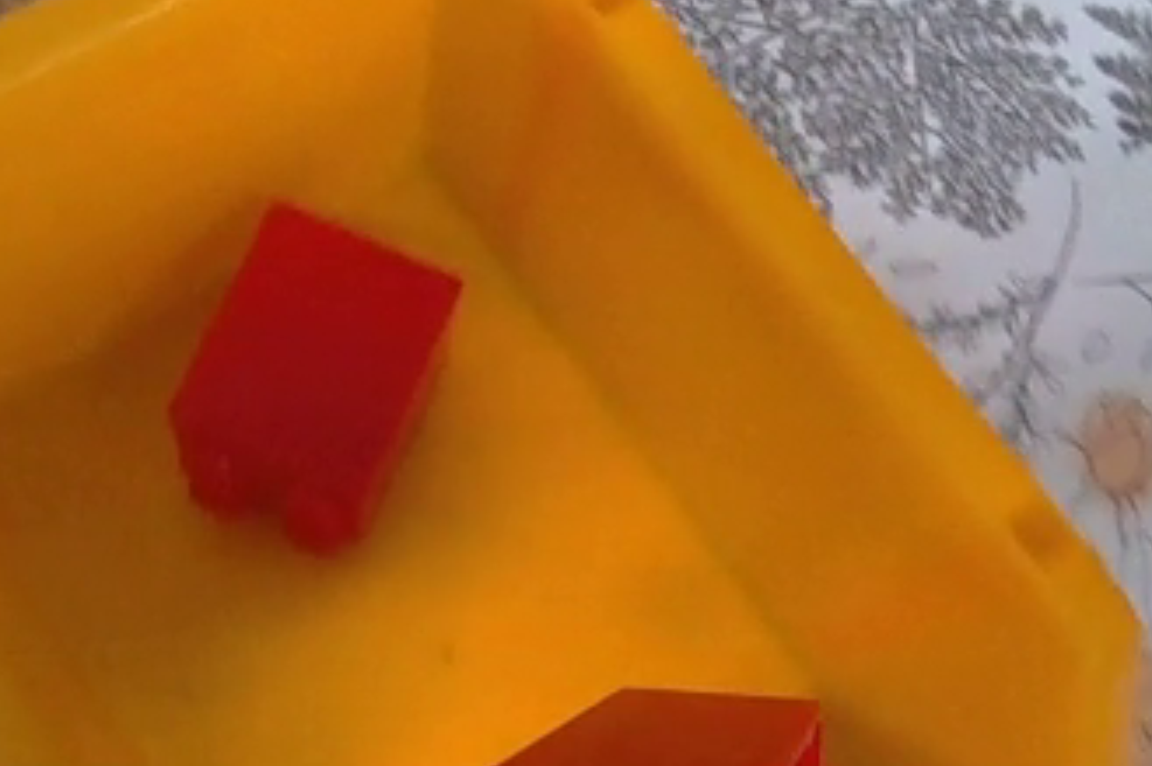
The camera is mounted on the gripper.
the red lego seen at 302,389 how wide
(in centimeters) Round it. About 3 centimeters.
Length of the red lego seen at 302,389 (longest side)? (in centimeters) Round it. Maybe 5 centimeters.
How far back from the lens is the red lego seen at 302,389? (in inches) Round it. 8 inches from the camera.
